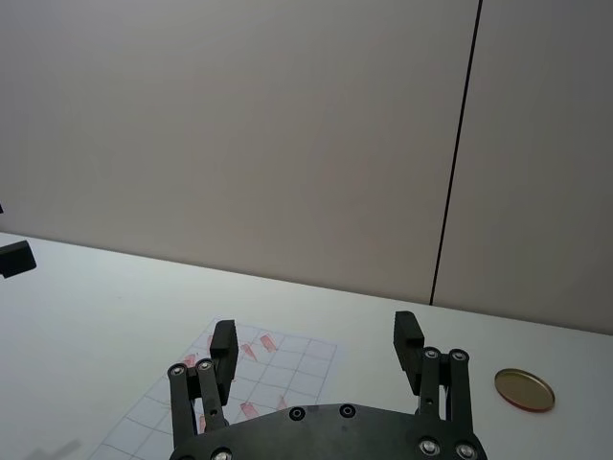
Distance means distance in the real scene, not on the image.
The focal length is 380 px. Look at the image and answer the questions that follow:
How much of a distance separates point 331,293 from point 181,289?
0.867 ft

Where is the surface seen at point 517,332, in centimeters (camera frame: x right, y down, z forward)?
(32.7, 15.7, 57.5)

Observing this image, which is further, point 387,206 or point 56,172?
point 56,172

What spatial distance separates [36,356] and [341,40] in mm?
604

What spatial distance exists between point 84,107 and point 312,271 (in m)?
0.51

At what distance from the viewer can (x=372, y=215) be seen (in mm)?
616

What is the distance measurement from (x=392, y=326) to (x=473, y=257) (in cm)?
17.1

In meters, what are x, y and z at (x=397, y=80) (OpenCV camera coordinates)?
(0.131, -0.211, 0.533)

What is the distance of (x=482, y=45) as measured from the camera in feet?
1.61

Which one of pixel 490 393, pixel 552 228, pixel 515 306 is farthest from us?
pixel 515 306

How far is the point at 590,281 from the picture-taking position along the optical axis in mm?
565

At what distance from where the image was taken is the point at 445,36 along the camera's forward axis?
497mm

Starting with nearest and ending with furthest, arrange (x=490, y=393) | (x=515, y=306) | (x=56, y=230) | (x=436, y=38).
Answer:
(x=490, y=393), (x=436, y=38), (x=515, y=306), (x=56, y=230)

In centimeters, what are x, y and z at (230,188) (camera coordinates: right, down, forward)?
(-13.1, -7.4, 66.6)

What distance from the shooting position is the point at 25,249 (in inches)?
12.80

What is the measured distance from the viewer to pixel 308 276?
27.20 inches

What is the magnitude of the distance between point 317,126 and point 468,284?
35.4cm

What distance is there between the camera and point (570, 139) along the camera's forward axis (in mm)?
503

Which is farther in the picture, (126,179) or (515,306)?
(126,179)

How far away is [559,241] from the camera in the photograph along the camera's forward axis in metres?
0.56

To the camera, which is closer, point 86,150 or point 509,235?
point 509,235

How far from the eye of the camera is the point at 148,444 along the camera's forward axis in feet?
1.29

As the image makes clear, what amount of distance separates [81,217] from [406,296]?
0.67 meters
